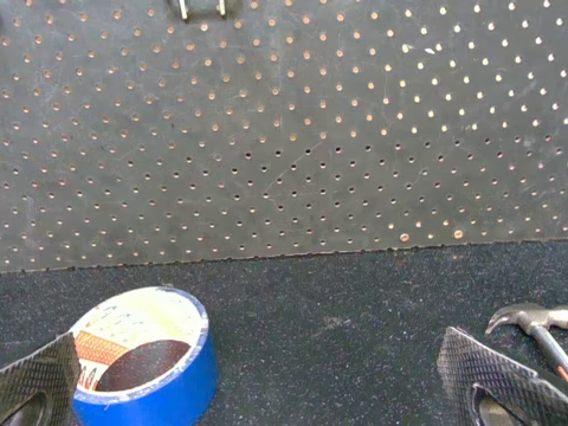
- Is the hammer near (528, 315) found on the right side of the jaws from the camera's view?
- Yes
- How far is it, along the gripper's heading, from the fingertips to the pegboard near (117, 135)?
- About 24.5 centimeters
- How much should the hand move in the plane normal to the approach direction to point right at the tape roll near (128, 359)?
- Left by 9.6 centimeters, down by 14.6 centimeters
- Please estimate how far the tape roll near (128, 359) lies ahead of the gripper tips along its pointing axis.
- About 11.9 centimeters
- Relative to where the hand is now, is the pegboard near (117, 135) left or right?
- Left
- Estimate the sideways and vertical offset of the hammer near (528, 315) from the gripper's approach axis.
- Right by 18.5 centimeters, down by 11.4 centimeters
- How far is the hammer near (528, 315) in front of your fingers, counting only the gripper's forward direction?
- About 13.5 centimeters
